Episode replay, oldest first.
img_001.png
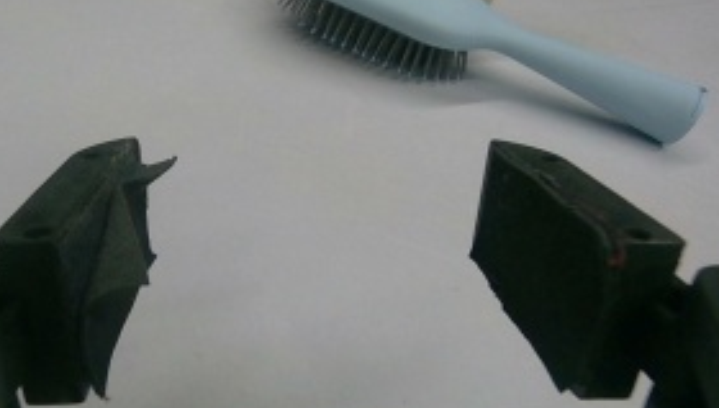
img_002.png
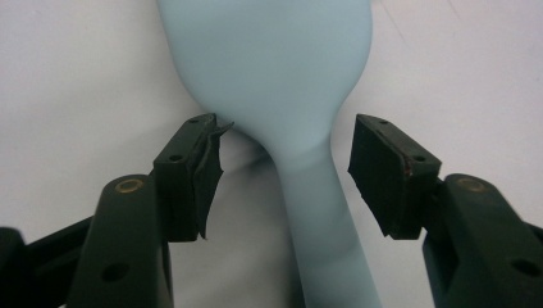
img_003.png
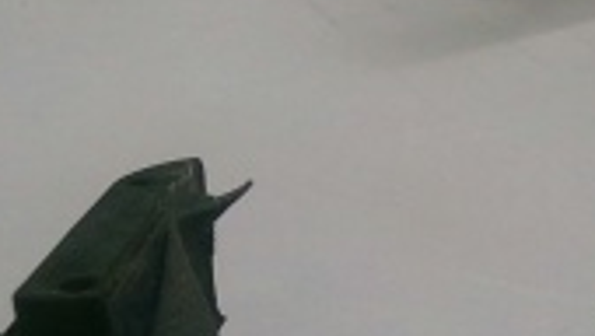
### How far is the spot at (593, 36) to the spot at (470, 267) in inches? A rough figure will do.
About 6 in, straight-line.

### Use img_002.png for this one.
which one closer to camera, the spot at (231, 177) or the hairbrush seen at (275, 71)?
Pretty sure it's the hairbrush seen at (275, 71).

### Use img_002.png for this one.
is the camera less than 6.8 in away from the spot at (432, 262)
yes

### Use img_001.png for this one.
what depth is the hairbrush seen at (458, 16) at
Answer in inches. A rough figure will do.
I'd estimate 11 in.

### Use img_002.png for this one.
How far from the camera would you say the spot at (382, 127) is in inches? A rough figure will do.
I'd estimate 4 in.

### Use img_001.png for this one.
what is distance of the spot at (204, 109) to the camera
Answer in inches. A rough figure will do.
Estimated at 9 in.

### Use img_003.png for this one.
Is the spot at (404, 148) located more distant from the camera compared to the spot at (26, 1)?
no

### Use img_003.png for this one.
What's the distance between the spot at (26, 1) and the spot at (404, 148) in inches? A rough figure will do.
Roughly 7 in in a straight line.

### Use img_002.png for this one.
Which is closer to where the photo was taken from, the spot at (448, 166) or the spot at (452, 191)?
The spot at (452, 191), I think.

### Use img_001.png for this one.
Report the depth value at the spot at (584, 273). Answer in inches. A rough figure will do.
It's roughly 3 in from the lens.

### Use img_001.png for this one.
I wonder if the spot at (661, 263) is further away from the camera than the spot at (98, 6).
no

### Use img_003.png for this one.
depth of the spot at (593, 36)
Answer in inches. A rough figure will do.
The spot at (593, 36) sits about 13 in away.

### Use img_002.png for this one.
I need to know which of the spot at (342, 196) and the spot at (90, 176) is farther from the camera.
The more distant is the spot at (90, 176).

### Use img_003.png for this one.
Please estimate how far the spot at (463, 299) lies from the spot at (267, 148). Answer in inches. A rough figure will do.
Close to 4 in.

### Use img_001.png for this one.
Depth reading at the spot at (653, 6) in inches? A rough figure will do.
19 in from the camera.

